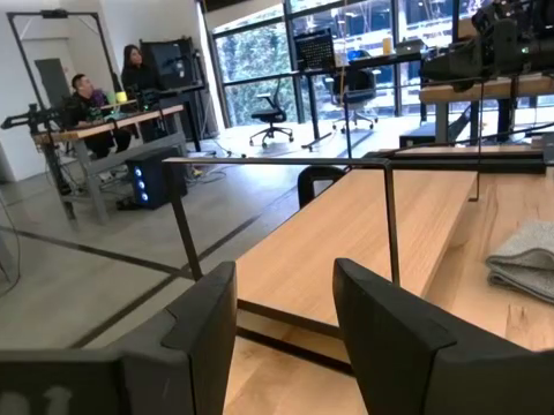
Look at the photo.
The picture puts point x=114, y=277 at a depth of 230 centimetres.
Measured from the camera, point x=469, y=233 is 50 centimetres away.
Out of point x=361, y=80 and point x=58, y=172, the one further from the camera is point x=361, y=80.
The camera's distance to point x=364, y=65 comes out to 387 centimetres.
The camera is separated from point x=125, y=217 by 334 centimetres.
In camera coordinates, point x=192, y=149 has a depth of 466 centimetres.
